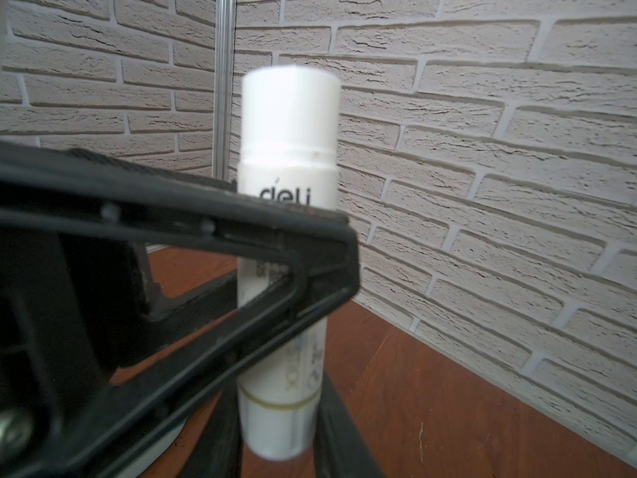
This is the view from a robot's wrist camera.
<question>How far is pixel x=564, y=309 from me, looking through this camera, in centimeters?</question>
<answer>46.7 centimeters.</answer>
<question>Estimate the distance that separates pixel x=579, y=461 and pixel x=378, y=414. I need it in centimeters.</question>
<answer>26.7 centimeters.</answer>
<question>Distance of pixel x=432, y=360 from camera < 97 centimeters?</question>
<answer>Yes.</answer>
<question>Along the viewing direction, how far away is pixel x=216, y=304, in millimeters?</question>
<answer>87 millimeters.</answer>
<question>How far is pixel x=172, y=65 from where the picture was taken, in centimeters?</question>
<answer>55.9 centimeters.</answer>
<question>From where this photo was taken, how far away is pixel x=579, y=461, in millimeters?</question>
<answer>426 millimeters.</answer>
